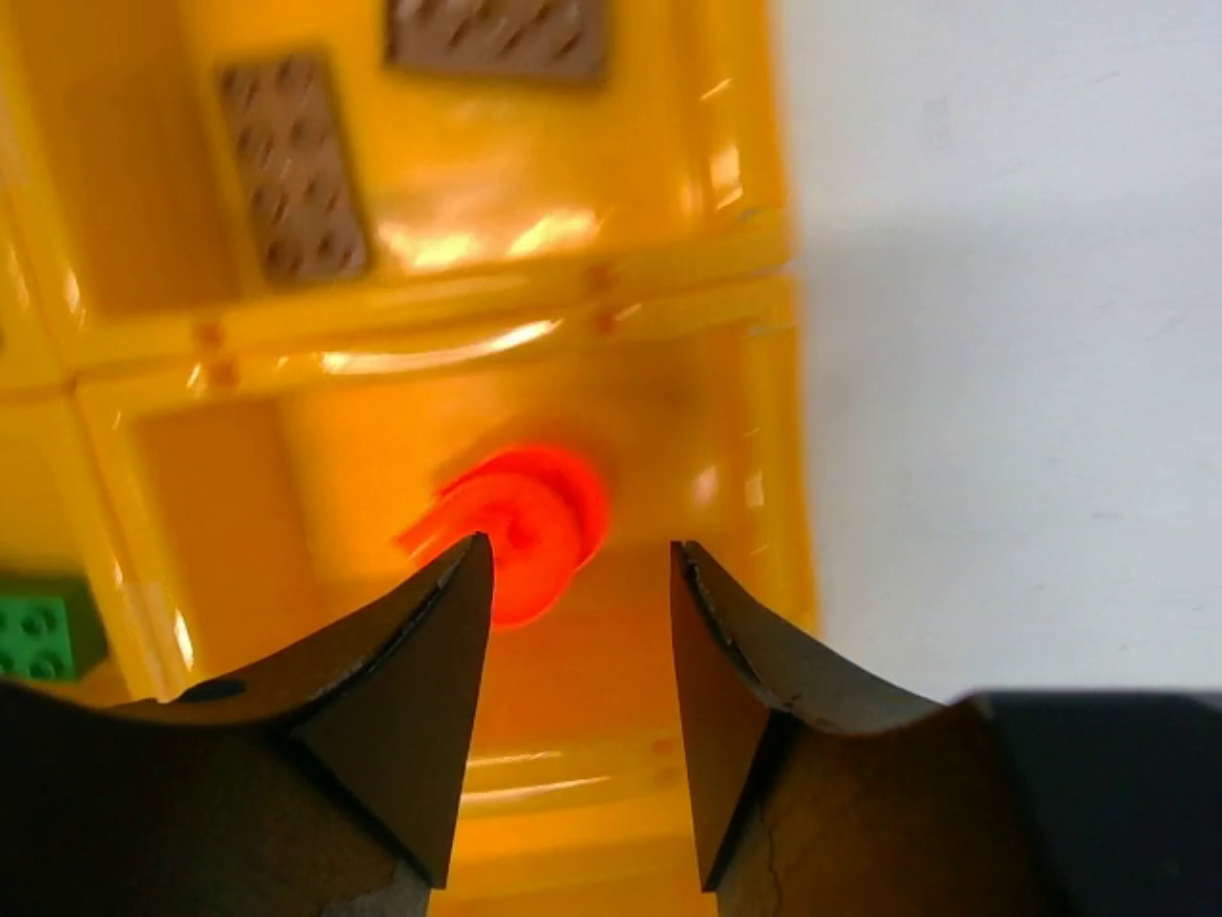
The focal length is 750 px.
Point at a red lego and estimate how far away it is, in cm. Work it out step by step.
Location: (520, 537)
Endpoints: (461, 476), (574, 574)
Span in pixels = √((574 - 461)² + (574 - 476)²) = 150 px
True span ≈ 4.6 cm
Depth = focal length × true span / span in pixels = 750 × 4.6 / 150 = 23.0 cm
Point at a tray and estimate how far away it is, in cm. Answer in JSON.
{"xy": [764, 308], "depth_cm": 19.8}
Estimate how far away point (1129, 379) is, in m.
0.257
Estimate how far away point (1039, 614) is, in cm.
28.0
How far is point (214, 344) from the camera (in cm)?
16.5
